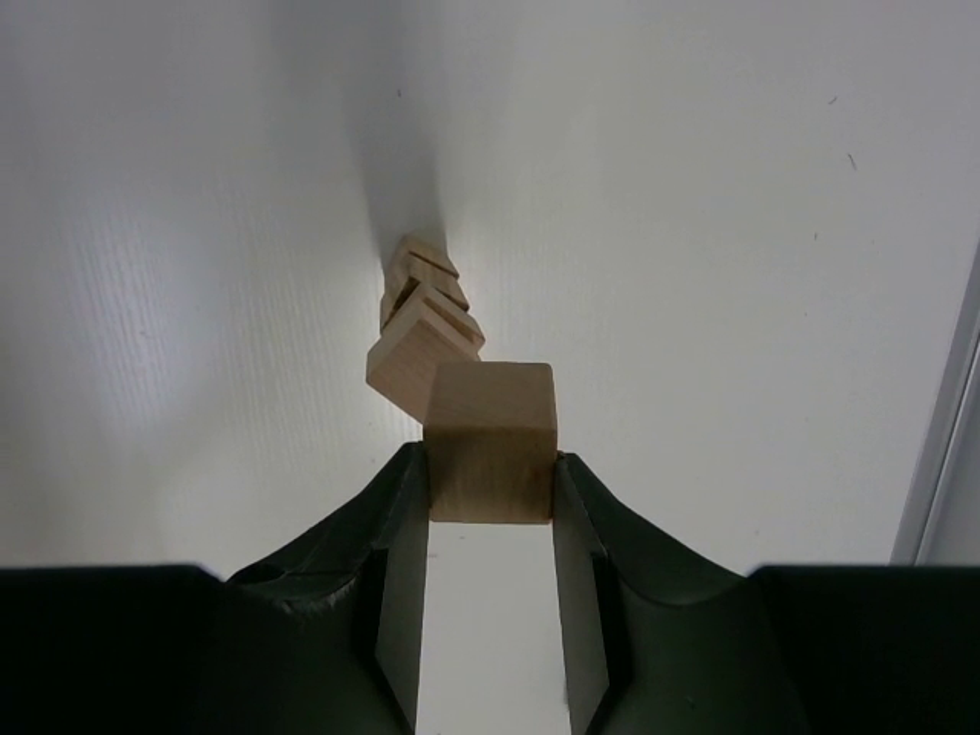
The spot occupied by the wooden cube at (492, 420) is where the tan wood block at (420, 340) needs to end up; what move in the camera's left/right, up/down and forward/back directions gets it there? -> Right: 2.6 centimeters, down: 2.2 centimeters, back: 7.2 centimeters.
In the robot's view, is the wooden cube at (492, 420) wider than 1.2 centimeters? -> Yes.
